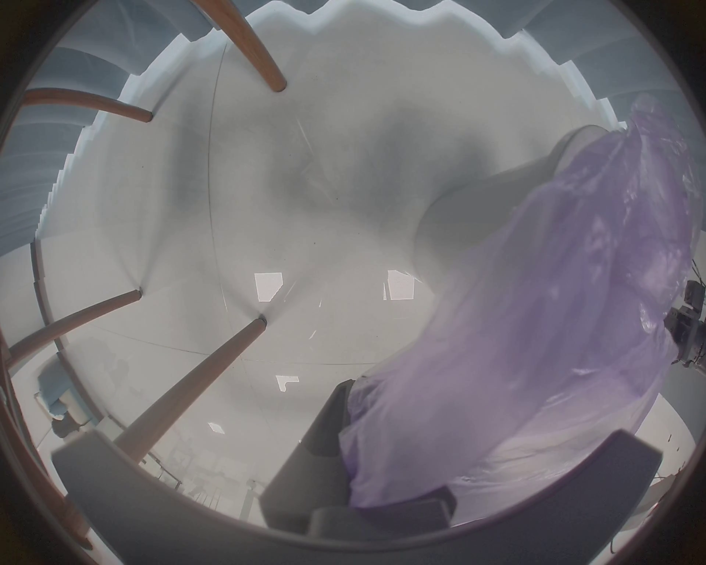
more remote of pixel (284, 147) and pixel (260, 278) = pixel (260, 278)
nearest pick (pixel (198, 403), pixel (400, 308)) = pixel (400, 308)
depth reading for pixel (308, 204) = 0.281m
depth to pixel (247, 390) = 0.406m
